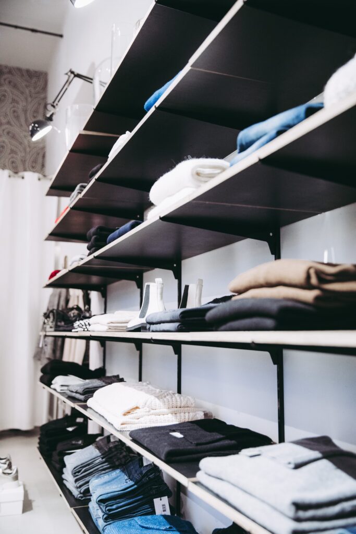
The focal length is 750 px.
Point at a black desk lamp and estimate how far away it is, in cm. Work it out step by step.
Pixel: (53, 106)
Edge pixels: (31, 137), (80, 74)
Span in the image = sqrt((80 - 31)**2 + (137 - 74)**2) = 80 px
Real span ~ 45.9 cm
Distance = focal length * real span / span in the image = 750 * 45.9 / 80 = 430.3 cm
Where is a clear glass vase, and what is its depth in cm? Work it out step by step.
Pixel: (75, 121)
Edge pixels: (66, 149), (83, 104)
Span in the image = sqrt((83 - 66)**2 + (149 - 104)**2) = 48 px
Real span ~ 23.7 cm
Distance = focal length * real span / span in the image = 750 * 23.7 / 48 = 370.3 cm
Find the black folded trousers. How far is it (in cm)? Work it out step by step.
Pixel: (197, 440)
Edge pixels: (134, 440), (269, 438)
Span in the image = sqrt((269 - 134)**2 + (440 - 438)**2) = 135 px
Real span ~ 39.0 cm
Distance = focal length * real span / span in the image = 750 * 39.0 / 135 = 216.7 cm
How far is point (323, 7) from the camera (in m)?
1.836
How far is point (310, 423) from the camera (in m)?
2.066
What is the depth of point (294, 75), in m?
2.063
